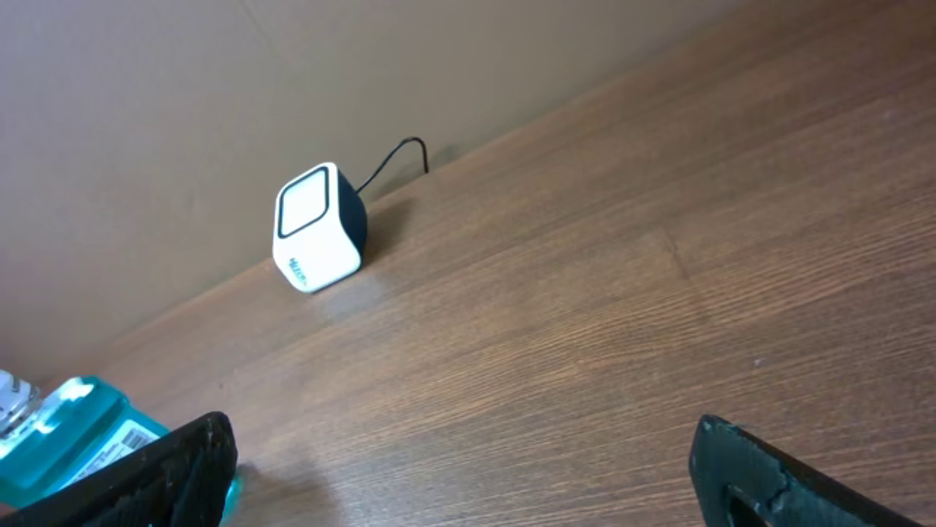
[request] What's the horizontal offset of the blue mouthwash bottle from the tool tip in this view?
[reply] 23.7 cm to the left.
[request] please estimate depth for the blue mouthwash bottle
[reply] Approximately 28.4 cm.
